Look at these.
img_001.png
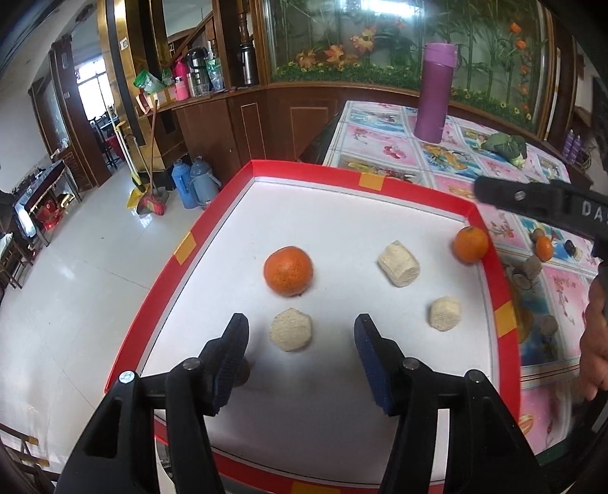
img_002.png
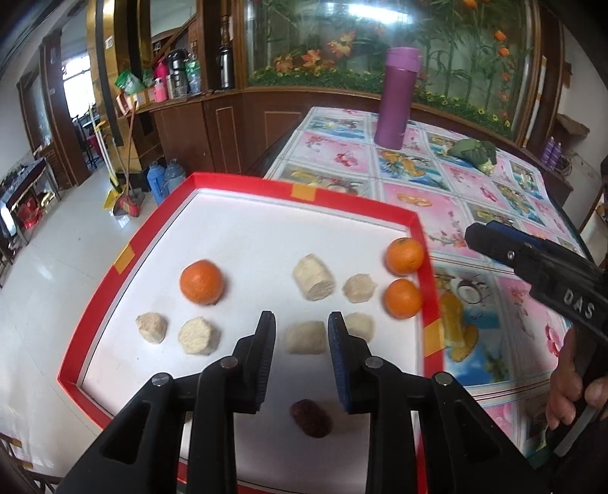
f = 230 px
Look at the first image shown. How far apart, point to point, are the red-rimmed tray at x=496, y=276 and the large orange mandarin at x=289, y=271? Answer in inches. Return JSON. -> {"answer_in": 7.0}
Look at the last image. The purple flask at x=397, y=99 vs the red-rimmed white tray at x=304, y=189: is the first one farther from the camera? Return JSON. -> {"answer": true}
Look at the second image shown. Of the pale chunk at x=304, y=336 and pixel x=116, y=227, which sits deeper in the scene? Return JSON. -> {"answer": "pixel x=116, y=227"}
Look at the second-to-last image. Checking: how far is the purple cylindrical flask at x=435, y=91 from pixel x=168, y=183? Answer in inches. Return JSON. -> {"answer_in": 78.8}
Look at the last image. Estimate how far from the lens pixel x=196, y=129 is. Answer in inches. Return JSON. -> {"answer_in": 46.8}
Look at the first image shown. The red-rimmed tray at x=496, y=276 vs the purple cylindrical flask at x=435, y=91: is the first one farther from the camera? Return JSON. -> {"answer": false}
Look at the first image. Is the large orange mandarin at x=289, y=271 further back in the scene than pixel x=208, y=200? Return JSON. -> {"answer": false}
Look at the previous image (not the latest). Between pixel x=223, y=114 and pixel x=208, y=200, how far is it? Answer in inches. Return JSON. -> {"answer_in": 23.3}
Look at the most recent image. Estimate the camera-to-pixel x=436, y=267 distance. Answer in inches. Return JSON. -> {"answer_in": 8.6}
